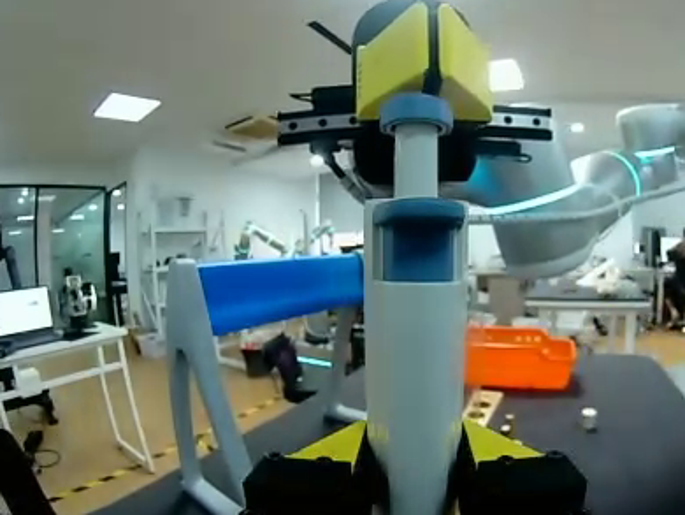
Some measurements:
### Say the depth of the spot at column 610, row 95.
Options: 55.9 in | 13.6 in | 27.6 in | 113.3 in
113.3 in

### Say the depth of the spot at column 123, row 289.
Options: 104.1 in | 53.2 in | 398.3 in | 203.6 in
203.6 in

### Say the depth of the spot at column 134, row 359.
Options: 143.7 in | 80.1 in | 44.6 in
143.7 in

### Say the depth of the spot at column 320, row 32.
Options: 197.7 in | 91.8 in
91.8 in

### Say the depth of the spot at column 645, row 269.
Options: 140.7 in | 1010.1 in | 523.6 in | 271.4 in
140.7 in

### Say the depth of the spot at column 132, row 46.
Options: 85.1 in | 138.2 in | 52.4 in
85.1 in

